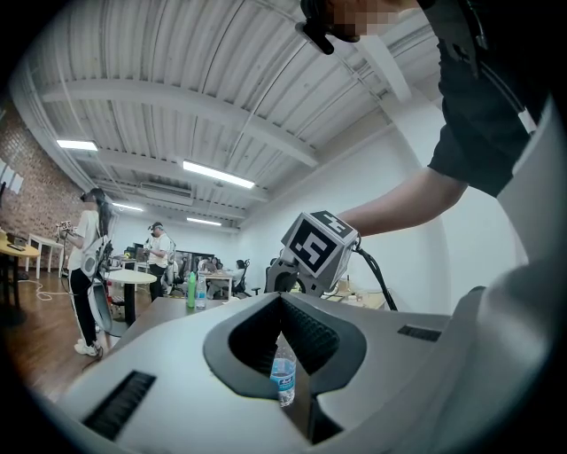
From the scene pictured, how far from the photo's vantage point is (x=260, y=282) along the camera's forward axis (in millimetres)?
3491

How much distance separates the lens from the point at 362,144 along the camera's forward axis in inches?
63.52

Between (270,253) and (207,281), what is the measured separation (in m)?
1.99

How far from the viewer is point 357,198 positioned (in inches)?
66.50

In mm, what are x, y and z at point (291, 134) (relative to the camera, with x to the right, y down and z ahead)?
(160, -1529, 1974)

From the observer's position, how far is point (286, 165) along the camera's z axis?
8.985 ft

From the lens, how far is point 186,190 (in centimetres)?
318.2

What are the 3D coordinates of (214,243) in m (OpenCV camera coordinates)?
(-2.626, 0.700, 4.830)

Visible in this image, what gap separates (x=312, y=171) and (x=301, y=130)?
75.4 centimetres

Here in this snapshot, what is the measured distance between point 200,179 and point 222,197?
4.853ft

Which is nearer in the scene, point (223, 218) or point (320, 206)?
point (320, 206)

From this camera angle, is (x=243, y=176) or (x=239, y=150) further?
(x=243, y=176)

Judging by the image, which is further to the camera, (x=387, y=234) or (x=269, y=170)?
(x=269, y=170)

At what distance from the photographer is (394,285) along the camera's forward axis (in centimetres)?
113.3

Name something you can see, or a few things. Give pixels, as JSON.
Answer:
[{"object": "bottle", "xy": [282, 377]}]

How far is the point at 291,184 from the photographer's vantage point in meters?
2.87

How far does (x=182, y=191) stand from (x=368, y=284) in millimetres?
4512

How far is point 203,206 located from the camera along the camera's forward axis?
4.14 m
